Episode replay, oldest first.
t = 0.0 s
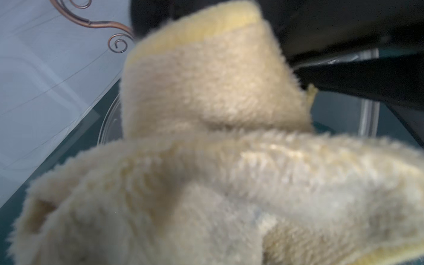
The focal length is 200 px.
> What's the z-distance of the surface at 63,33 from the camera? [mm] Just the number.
429
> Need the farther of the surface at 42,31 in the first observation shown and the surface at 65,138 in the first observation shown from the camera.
surface at 65,138 in the first observation shown
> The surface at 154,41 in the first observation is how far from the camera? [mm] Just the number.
61
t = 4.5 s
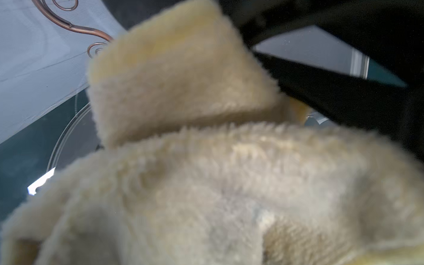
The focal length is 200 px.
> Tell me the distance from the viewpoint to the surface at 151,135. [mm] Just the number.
62
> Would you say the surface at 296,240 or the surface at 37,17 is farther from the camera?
surface at 37,17
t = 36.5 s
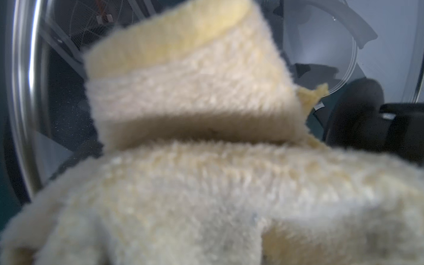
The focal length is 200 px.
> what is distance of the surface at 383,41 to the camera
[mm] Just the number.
481
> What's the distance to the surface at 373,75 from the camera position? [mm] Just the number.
528
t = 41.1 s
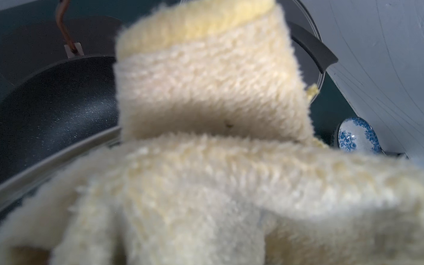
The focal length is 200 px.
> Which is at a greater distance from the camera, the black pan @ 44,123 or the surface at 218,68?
black pan @ 44,123
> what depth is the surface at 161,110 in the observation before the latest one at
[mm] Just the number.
55
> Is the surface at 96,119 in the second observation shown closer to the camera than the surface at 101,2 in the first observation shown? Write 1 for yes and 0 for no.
1
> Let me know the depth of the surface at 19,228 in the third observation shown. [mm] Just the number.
67
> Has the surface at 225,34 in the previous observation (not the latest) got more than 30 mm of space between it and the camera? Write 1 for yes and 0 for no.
1
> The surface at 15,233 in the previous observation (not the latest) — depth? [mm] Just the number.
68
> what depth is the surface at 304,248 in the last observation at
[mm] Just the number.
62
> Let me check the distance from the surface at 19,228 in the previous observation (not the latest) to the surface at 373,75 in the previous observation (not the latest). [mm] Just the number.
700
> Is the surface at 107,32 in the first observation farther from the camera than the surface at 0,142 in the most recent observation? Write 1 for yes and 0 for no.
1
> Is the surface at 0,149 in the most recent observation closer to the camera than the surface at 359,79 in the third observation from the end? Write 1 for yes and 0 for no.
0
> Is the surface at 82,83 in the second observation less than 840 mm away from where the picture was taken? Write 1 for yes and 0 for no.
1
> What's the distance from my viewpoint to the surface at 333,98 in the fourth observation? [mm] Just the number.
503
